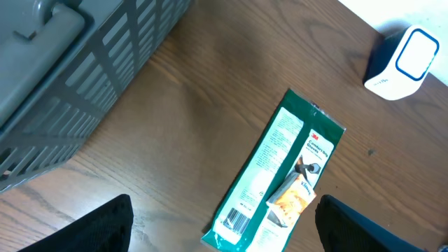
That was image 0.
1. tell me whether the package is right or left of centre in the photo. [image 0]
right
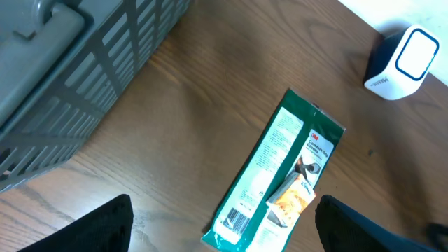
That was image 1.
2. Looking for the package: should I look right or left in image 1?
right
